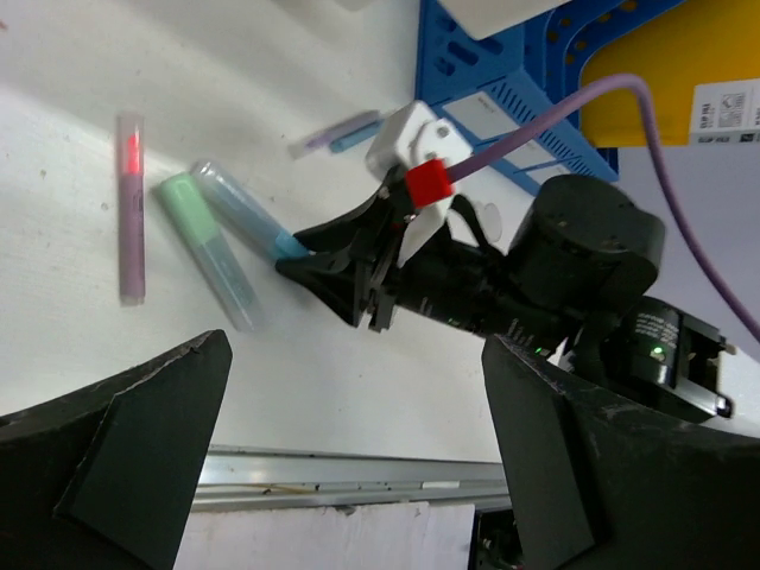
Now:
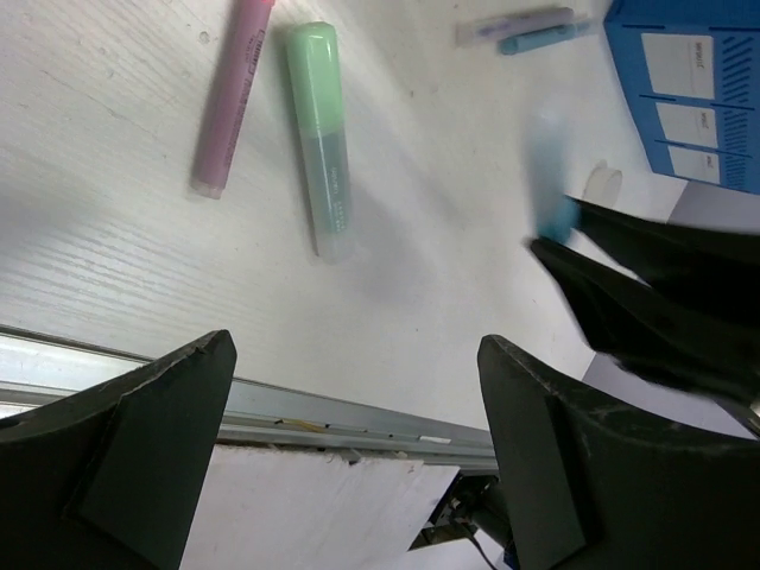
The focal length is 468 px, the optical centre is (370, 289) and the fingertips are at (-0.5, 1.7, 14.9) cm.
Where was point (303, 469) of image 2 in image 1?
[299, 525]
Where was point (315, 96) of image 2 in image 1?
[192, 219]
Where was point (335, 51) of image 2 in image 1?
[196, 187]
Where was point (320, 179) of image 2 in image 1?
[216, 271]
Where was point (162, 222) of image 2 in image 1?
[106, 331]
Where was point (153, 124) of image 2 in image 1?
[84, 268]
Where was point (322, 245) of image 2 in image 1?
[237, 320]
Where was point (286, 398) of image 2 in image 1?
[265, 463]
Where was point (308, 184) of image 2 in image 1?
[210, 279]
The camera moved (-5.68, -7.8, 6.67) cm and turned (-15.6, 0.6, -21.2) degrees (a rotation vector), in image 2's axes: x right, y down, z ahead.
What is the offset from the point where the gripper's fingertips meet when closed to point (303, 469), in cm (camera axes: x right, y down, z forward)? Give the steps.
Same point in image 1: (299, 525)
Lens distortion: small
With the camera's turn undone = (299, 525) rotated by (15.6, -0.6, 21.2) degrees = (248, 346)
Disparity in y = 346 - 469 = -123 px
Pixels from centre = 346 - 289 = 57 px
Depth = (focal length · move down - pixels from centre · move ahead) / disparity = (468 · (-7.8) - 57 · 6.67) / (-123) = (-3650.4 - 380.19) / (-123) = -4030.59 / (-123) = 32.8 cm
Right of the camera = (x - centre x) · depth / focal length = (303 - 370) · 32.8 / 468 = -4.7 cm
Down from the camera = (y - centre y) · depth / focal length = (469 - 289) · 32.8 / 468 = 12.6 cm
From the fingertips = (right, down, depth) - fingertips = (-4.7, 12.6, 32.8) - (-0.5, 1.7, 14.9) = (-4.2, 10.9, 17.9) cm
Between the fingers? no
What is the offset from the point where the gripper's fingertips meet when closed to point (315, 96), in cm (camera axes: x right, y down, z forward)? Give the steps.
Same point in image 1: (192, 219)
Lens distortion: small
With the camera's turn undone = (192, 219) rotated by (15.6, -0.6, 21.2) degrees = (234, 12)
Disparity in y = 12 - 96 = -84 px
Pixels from centre = 12 - 289 = -277 px
Depth = (focal length · move down - pixels from centre · move ahead) / disparity = (468 · (-7.8) - (-277) · 6.67) / (-84) = (-3650.4 - (-1847.59)) / (-84) = -1802.81 / (-84) = 21.5 cm
Right of the camera = (x - centre x) · depth / focal length = (315 - 370) · 21.5 / 468 = -2.5 cm
Down from the camera = (y - centre y) · depth / focal length = (96 - 289) · 21.5 / 468 = -8.9 cm
From the fingertips = (right, down, depth) - fingertips = (-2.5, -8.9, 21.5) - (-0.5, 1.7, 14.9) = (-2.0, -10.6, 6.6) cm
Between the fingers? no
